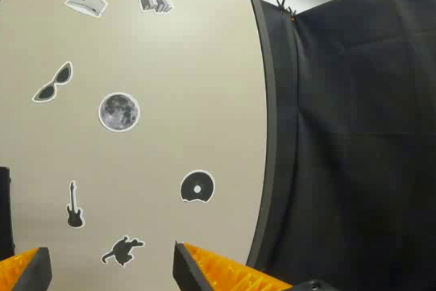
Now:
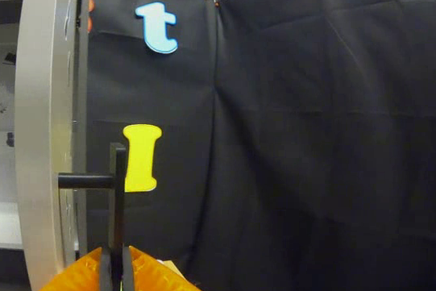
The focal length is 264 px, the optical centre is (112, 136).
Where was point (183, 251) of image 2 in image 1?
hidden
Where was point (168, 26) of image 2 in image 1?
hidden
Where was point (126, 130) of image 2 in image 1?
hidden
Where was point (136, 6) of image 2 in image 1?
hidden
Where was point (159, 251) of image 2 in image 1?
hidden
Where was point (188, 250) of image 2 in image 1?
hidden
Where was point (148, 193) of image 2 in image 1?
hidden
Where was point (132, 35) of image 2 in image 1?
hidden
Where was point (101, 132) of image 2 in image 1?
hidden
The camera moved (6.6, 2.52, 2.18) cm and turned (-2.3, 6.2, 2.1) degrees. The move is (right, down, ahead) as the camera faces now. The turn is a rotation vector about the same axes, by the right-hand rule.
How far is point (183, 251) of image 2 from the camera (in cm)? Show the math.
Same point in image 1: hidden, so can't triangulate
Estimated depth: about 133.8 cm
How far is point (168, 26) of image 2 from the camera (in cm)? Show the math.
Same point in image 1: hidden, so can't triangulate
Estimated depth: about 122.9 cm
